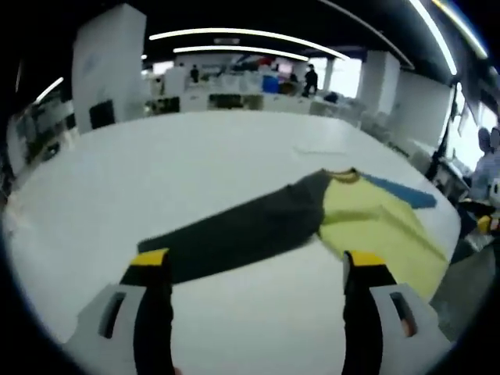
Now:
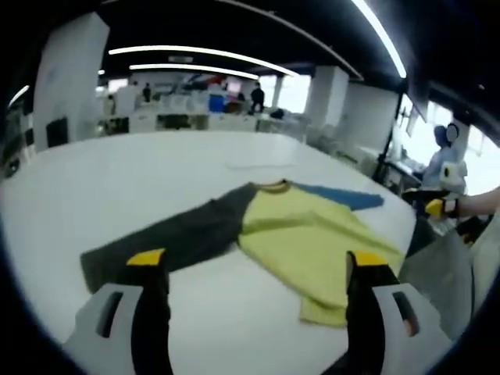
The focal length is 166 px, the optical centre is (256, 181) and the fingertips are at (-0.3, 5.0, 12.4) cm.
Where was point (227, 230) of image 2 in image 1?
[309, 218]
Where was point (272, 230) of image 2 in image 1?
[348, 223]
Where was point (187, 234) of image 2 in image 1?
[268, 222]
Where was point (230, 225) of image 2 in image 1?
[311, 214]
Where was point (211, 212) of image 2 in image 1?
[288, 198]
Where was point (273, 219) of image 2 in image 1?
[350, 210]
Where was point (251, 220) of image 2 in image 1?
[332, 211]
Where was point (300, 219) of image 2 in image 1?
[372, 213]
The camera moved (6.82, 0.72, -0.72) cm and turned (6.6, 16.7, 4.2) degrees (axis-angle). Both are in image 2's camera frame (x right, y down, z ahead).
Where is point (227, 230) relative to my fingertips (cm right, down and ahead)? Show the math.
Match in image 1: (309, 218)
Lens distortion: too large to triangulate
Depth ≈ 29.4 cm
Right of the camera ≈ -5.3 cm
Down from the camera ≈ 8.9 cm
Offset = (right, down, depth) − fingertips = (-5.3, 8.9, 29.4) − (-0.3, 5.0, 12.4) = (-5.0, 3.9, 17.0) cm
Would closing now pinch that exact spot? no
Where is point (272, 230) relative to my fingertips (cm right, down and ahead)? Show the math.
Match in image 1: (348, 223)
Lens distortion: too large to triangulate
Depth ≈ 31.1 cm
Right of the camera ≈ 3.1 cm
Down from the camera ≈ 9.5 cm
Offset = (right, down, depth) − fingertips = (3.1, 9.5, 31.1) − (-0.3, 5.0, 12.4) = (3.4, 4.5, 18.7) cm
Would closing now pinch that exact spot? no
